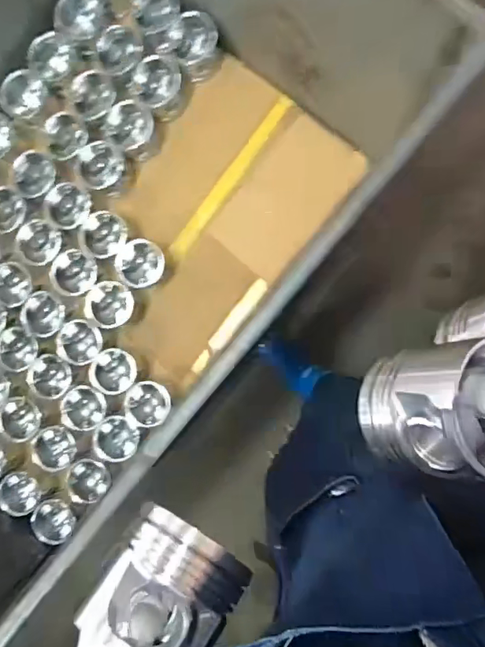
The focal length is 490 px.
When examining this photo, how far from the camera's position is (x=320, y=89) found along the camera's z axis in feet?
3.423

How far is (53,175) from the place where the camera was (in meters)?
1.035

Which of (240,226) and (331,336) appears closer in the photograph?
(240,226)

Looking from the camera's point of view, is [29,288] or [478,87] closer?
[29,288]

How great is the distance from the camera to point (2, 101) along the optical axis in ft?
3.380

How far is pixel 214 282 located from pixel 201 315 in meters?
0.074

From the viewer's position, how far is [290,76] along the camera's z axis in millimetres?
1084

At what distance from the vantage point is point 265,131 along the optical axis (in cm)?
104.0

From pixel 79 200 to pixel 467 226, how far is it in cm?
99.4

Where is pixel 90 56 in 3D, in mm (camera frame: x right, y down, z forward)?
(-313, -548, 1036)

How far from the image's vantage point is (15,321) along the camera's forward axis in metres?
1.051

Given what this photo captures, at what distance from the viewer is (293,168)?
1016 millimetres

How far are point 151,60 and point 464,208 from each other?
2.880ft

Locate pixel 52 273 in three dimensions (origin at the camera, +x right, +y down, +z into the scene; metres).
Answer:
(-0.392, -0.102, 1.003)

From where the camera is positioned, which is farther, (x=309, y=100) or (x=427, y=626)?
(x=309, y=100)

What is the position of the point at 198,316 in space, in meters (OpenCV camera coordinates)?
(-0.098, -0.013, 1.068)

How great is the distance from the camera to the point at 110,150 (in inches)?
40.27

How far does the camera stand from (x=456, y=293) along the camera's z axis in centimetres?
138.5

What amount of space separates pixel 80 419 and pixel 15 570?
39.5cm

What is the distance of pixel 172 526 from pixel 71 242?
2.955 ft

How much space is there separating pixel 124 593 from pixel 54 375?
2.836 feet

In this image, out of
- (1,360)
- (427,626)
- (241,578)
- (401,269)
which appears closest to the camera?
(427,626)

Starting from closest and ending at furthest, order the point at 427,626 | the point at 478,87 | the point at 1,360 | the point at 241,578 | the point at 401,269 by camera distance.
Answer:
the point at 427,626
the point at 241,578
the point at 1,360
the point at 478,87
the point at 401,269
